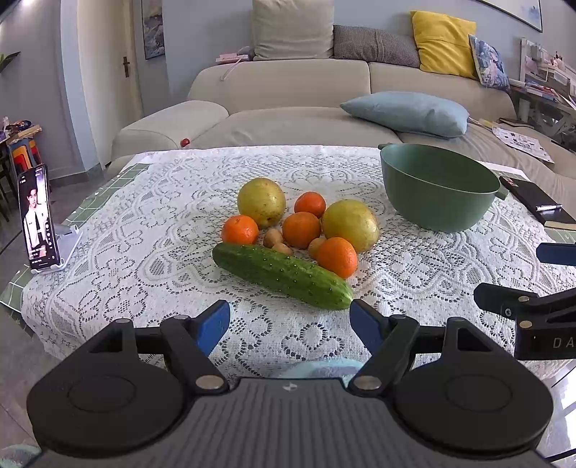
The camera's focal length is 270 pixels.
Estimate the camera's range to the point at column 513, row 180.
roughly 48.5 cm
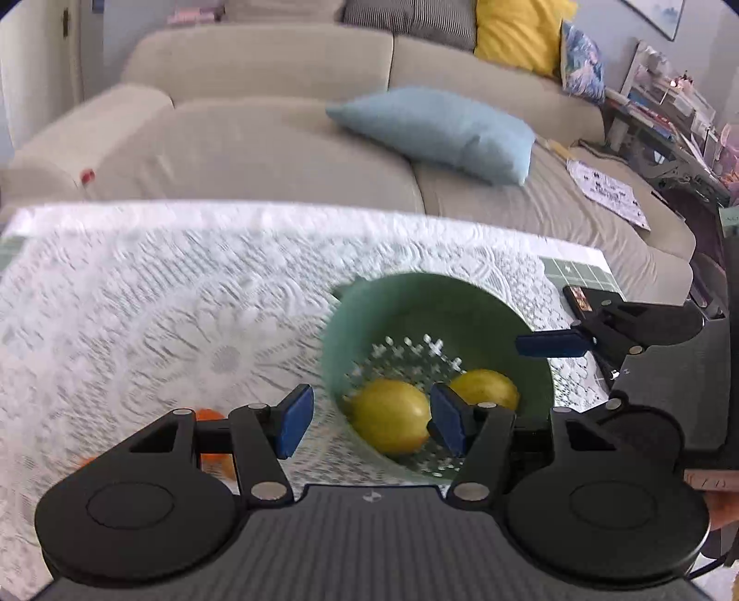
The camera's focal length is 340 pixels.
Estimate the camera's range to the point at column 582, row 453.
roughly 6.5 cm
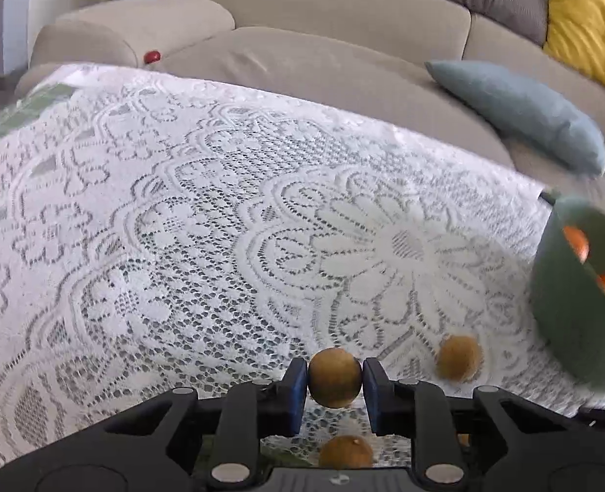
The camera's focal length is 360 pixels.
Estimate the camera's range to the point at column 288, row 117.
roughly 43.8 cm
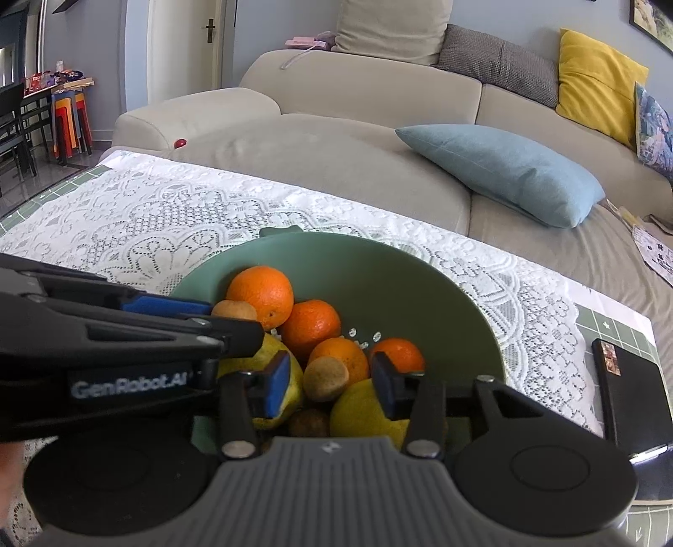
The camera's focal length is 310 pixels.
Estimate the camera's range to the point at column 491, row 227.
roughly 51.0 cm
